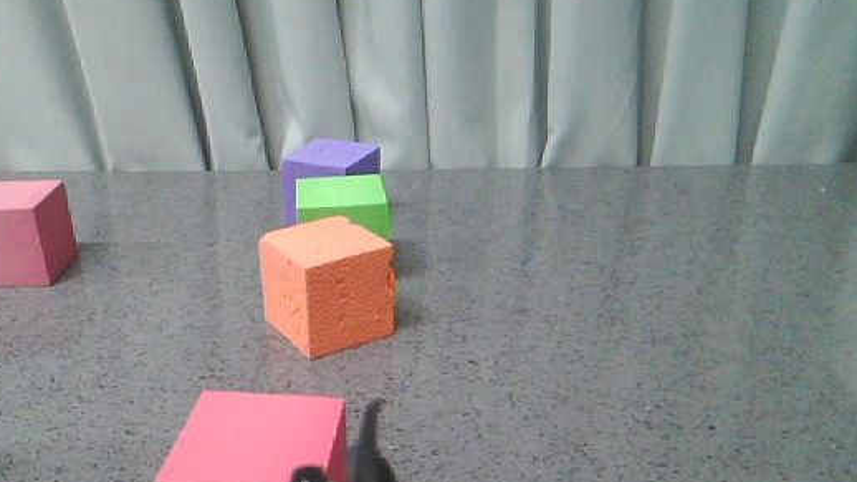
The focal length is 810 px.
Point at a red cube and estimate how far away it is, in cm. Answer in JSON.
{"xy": [14, 231], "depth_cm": 57.1}
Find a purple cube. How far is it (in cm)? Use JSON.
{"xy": [323, 156], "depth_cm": 64.5}
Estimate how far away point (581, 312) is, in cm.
51.7
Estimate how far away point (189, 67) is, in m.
0.785
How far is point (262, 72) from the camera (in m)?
0.782
